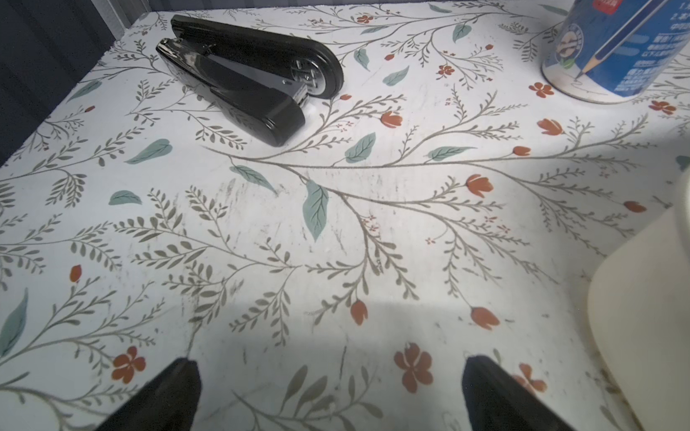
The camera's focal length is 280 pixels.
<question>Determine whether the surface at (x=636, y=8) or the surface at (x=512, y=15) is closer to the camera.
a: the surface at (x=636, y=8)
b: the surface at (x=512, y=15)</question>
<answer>a</answer>
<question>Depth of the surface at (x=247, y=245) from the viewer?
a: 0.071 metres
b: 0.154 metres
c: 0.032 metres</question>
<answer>b</answer>
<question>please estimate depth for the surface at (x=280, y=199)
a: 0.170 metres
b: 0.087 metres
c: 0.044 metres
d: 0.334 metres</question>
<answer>a</answer>
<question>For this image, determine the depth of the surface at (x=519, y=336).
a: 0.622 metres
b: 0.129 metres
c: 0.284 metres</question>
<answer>b</answer>
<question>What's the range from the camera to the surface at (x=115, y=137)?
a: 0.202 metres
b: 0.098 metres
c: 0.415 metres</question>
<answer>a</answer>
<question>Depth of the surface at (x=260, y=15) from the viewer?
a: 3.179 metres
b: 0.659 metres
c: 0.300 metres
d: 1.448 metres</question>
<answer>c</answer>
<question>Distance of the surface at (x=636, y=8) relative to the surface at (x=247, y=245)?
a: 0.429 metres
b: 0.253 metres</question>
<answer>b</answer>
